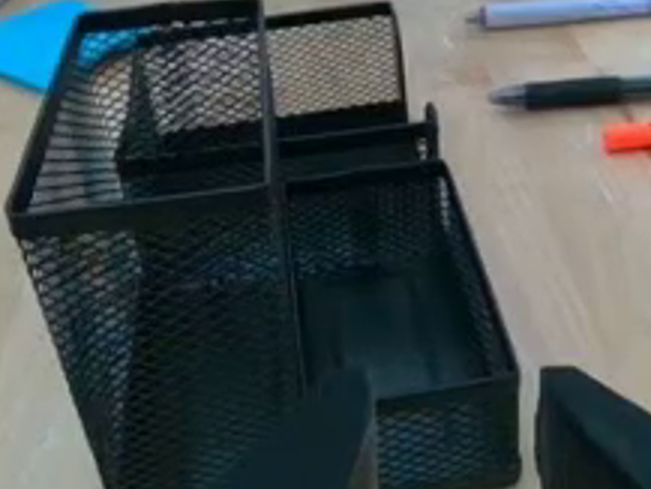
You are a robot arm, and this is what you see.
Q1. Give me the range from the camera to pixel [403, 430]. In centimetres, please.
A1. 25.2 centimetres

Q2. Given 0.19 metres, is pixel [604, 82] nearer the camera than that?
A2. no

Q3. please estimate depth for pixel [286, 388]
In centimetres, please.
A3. 27.5 centimetres

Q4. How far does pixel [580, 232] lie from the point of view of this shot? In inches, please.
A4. 14.4 inches

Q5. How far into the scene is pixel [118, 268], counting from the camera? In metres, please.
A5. 0.226 metres

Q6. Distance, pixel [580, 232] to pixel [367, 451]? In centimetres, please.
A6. 29.7 centimetres

